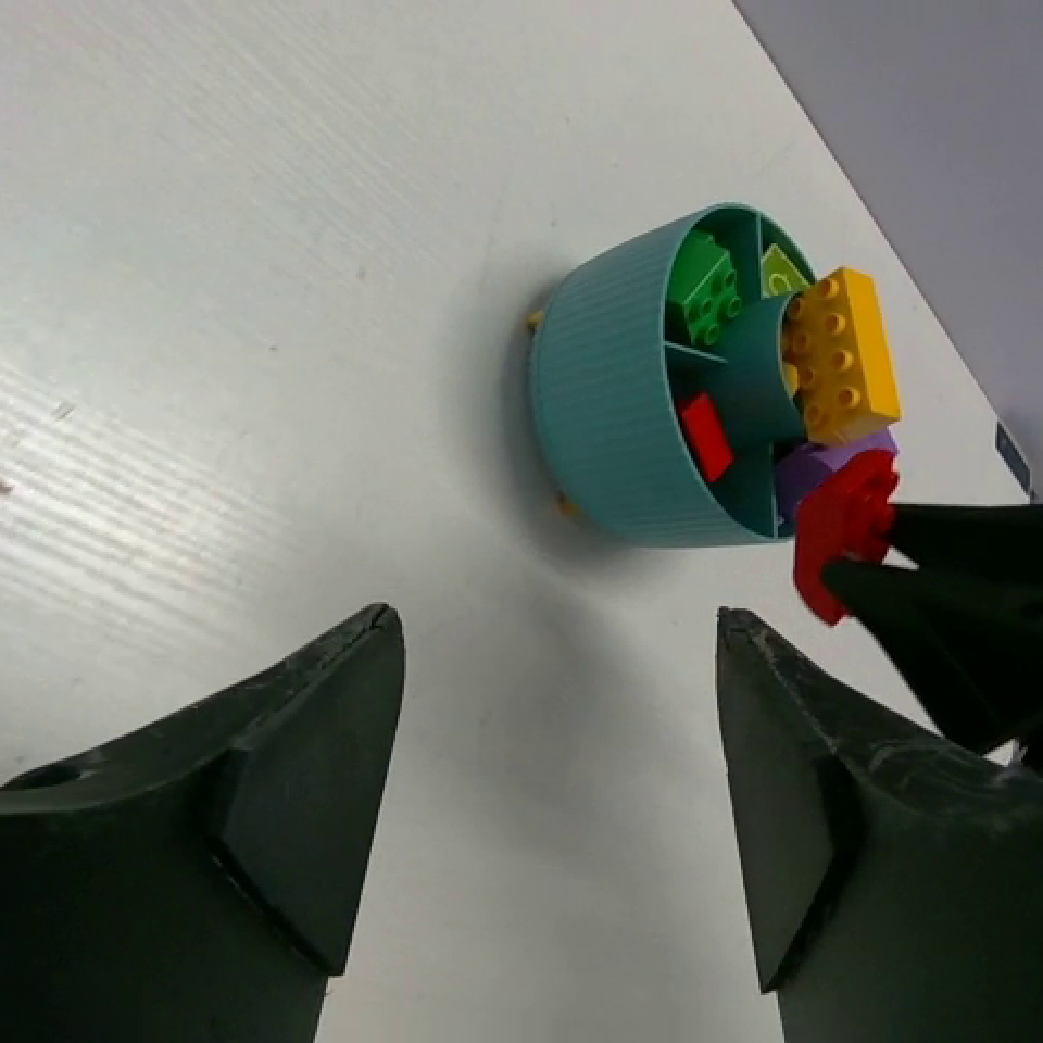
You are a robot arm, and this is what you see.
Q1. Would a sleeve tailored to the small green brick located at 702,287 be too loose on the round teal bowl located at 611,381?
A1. no

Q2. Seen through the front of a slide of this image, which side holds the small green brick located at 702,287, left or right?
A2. right

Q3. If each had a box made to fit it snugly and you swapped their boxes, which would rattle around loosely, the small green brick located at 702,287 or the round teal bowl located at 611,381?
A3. the small green brick

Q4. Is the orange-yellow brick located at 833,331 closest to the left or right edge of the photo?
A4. right

